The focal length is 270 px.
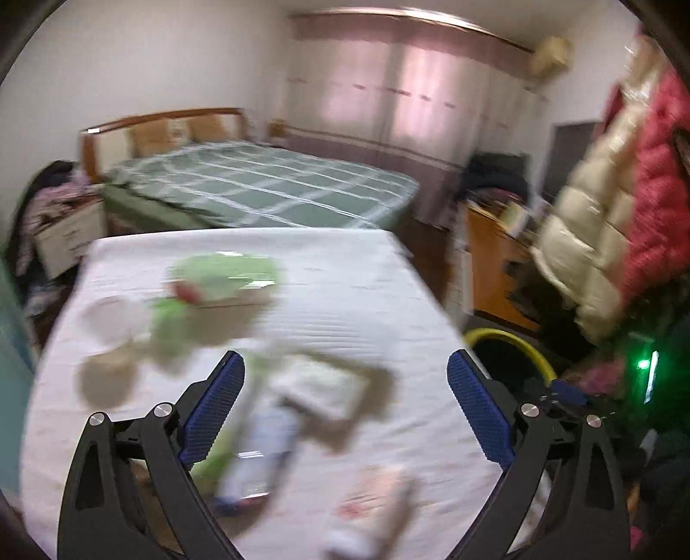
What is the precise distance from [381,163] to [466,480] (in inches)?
123.54

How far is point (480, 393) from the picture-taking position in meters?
0.08

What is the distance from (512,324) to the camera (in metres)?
0.71

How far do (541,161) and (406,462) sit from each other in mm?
2805

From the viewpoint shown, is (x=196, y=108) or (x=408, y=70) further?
(x=408, y=70)

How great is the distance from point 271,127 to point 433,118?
215.3 centimetres

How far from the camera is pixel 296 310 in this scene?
14.08 inches

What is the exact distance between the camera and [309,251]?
47.4 centimetres

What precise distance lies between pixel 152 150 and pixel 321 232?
212.6 cm

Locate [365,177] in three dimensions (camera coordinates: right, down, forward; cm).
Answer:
(17.9, -81.0, 189.7)

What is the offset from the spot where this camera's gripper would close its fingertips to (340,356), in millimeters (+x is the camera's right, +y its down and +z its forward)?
(-2, 51, 177)

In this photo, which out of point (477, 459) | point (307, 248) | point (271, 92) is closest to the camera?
point (477, 459)

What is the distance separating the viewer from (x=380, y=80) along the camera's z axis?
2.40 meters

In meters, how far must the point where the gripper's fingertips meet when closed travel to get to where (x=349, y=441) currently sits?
0.15

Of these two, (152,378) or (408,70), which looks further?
(408,70)

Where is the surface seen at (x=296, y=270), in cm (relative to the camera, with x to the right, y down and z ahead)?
(-7.4, -2.1, 43.0)

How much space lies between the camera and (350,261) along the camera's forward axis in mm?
472

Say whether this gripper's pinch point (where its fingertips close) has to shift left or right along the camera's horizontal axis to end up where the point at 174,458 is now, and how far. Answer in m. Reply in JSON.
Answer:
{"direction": "left", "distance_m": 0.044}

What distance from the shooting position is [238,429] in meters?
0.21

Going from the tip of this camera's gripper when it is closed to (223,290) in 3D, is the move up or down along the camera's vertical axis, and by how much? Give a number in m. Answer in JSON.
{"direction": "up", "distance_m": 0.026}

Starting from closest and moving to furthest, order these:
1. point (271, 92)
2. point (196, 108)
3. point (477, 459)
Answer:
point (477, 459)
point (196, 108)
point (271, 92)

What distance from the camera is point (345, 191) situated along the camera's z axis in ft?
4.83

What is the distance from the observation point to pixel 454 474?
196 millimetres

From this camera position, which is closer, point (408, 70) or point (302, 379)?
point (302, 379)

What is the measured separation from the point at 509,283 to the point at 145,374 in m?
1.14

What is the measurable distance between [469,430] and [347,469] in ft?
0.47

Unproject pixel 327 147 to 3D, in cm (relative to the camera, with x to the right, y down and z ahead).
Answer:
(-18.0, -171.2, 300.7)
